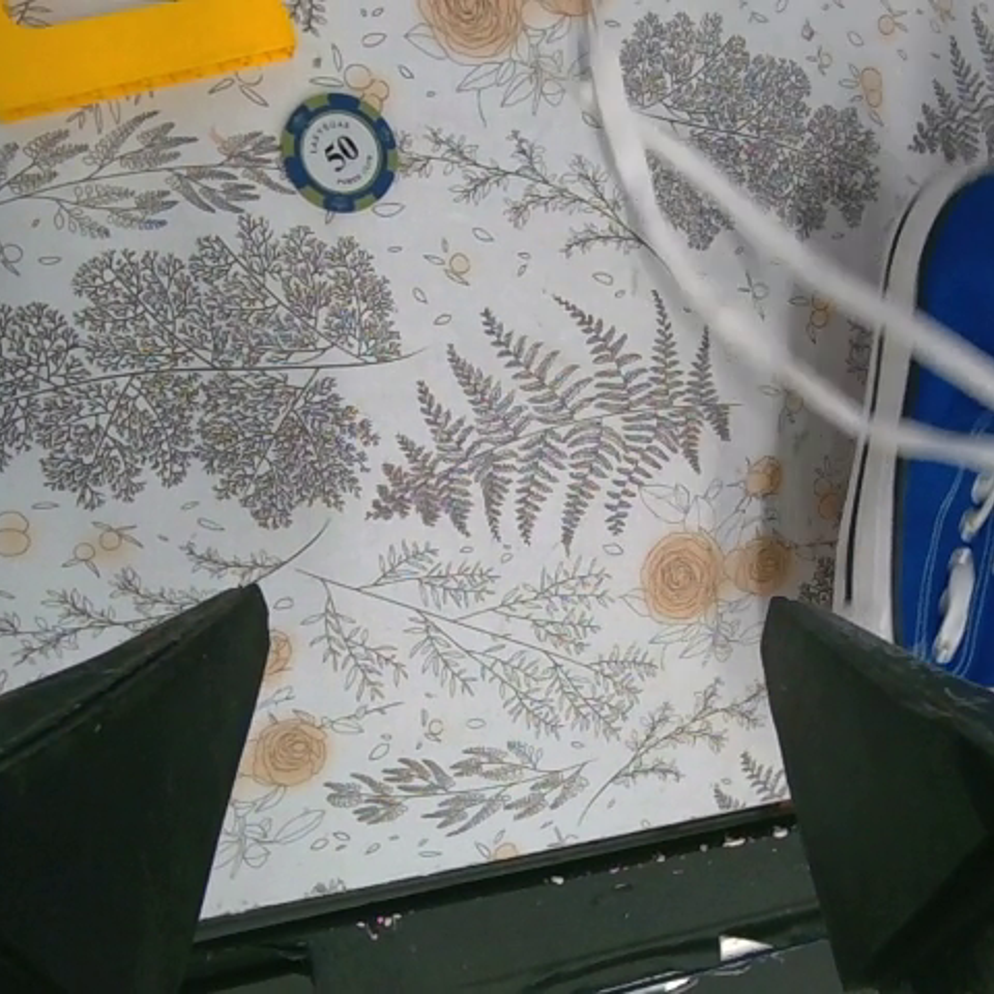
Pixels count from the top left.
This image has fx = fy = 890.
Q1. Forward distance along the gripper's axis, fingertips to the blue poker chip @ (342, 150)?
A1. 21.1 centimeters

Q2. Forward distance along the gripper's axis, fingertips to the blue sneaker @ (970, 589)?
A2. 12.5 centimeters

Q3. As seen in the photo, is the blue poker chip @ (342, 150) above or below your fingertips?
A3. Above

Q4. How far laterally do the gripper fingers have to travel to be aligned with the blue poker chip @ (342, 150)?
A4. Left 6.2 centimeters

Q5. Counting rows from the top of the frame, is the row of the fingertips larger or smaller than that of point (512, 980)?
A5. Smaller

